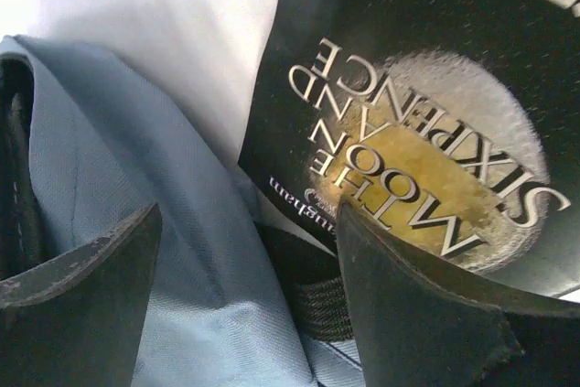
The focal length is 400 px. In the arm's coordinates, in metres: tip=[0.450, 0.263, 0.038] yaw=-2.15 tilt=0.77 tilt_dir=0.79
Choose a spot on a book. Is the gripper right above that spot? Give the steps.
Book: at (428, 131)
Going straight down, the gripper lands at: (285, 181)
Gap right in the image ~ 0.044 m
Gap up in the image ~ 0.048 m
Image right, in the arm's axes = (cos(yaw), sin(yaw)) = (cos(-2.15), sin(-2.15)) = (-0.547, -0.837)
Image up, in the arm's axes = (-sin(yaw), cos(yaw)) = (0.837, -0.547)
Move = gap right * image right + gap up * image up = 0.044 * (-0.547, -0.837) + 0.048 * (0.837, -0.547) = (0.016, -0.063) m
New position = tip + move = (0.450, 0.263) + (0.016, -0.063) = (0.466, 0.200) m
Length of the move = sqrt(0.016**2 + (-0.063)**2) = 0.065 m
Lined up (within 0.02 m)? 0.065 >= 0.02, so no
